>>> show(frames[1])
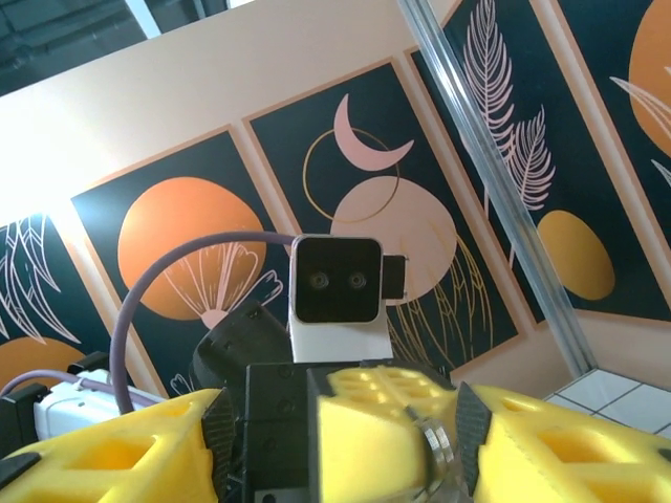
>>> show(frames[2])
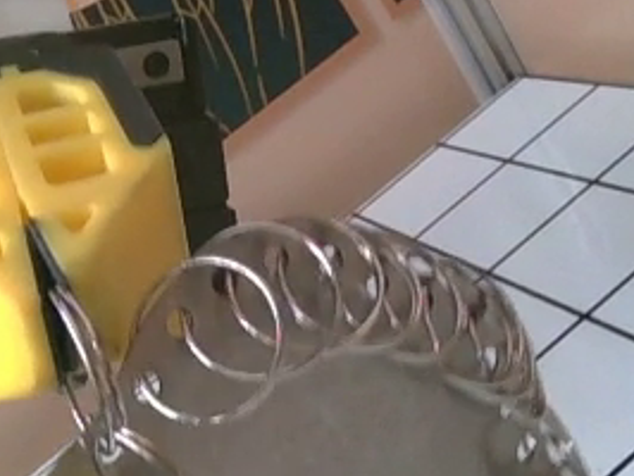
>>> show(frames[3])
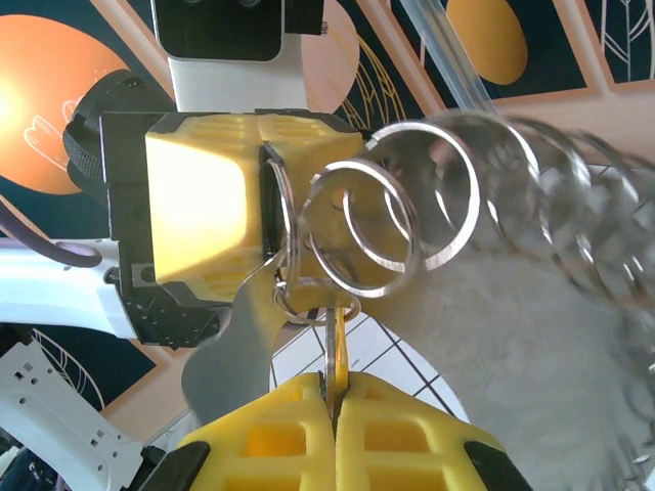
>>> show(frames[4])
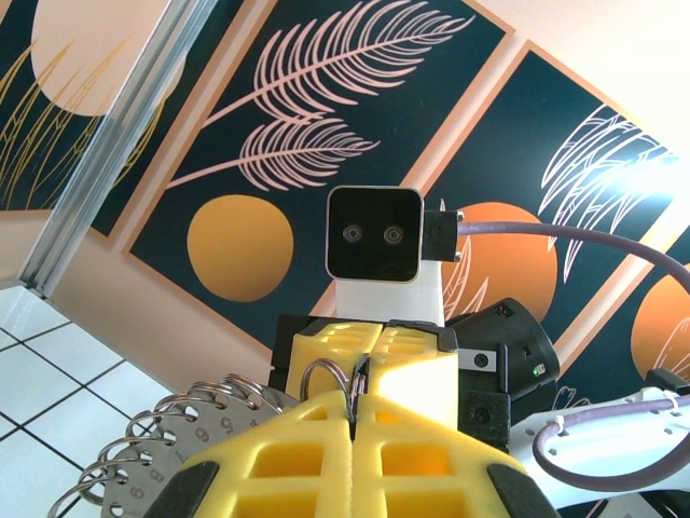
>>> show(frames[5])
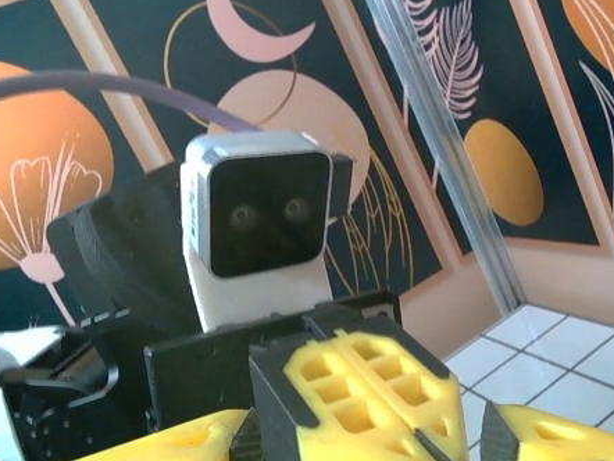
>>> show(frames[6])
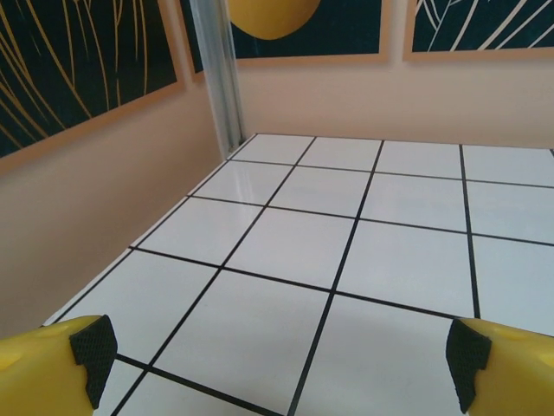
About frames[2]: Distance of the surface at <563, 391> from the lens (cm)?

53.6

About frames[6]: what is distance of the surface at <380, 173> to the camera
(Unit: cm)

41.2

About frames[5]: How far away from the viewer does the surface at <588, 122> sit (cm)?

62.0

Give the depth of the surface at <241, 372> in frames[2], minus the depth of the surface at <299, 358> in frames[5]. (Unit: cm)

-3.9

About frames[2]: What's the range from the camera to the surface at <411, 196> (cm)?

81.3

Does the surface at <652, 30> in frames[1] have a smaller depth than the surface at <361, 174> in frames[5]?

Yep.

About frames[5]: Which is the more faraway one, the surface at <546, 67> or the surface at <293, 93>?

surface at <293, 93>

